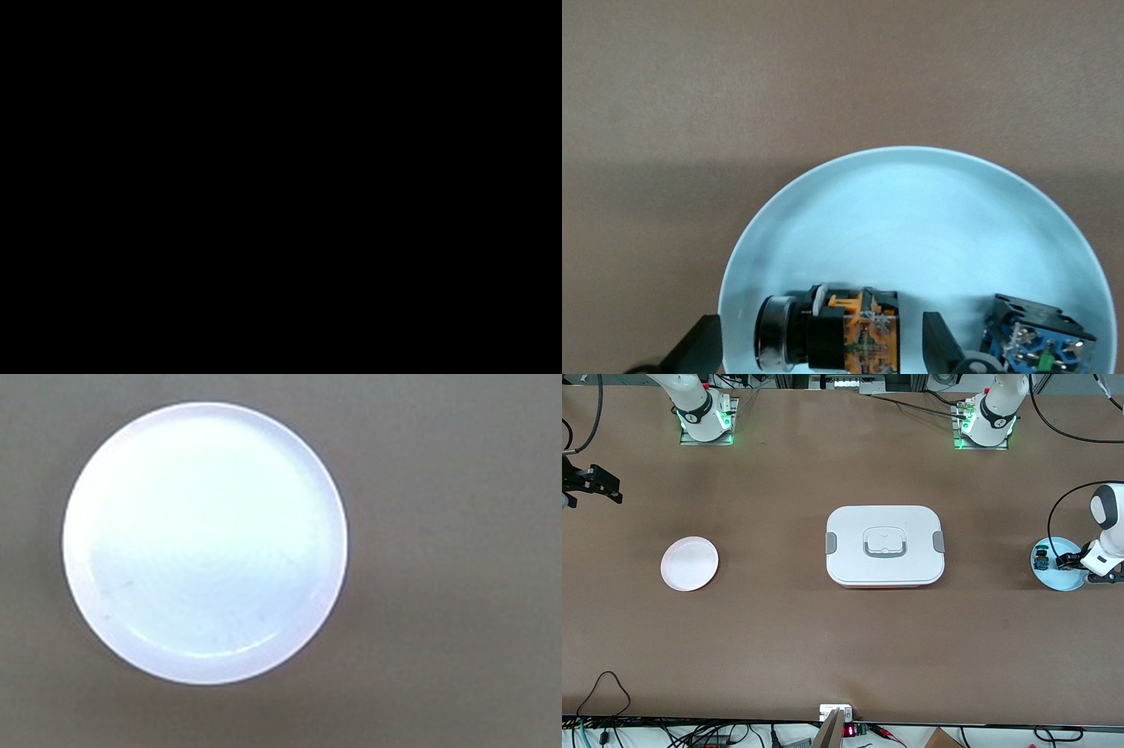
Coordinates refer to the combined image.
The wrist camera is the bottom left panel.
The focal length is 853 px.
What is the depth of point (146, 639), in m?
0.570
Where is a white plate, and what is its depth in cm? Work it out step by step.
Location: (201, 546)
Edge pixels: (62, 544), (347, 544)
Size in the image = 347 − 62 = 285 px
Real size ≈ 18.6 cm
Distance = focal length × real size / size in the image = 853 × 18.6 / 285 = 55.7 cm
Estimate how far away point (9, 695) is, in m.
0.588
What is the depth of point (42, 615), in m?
0.578
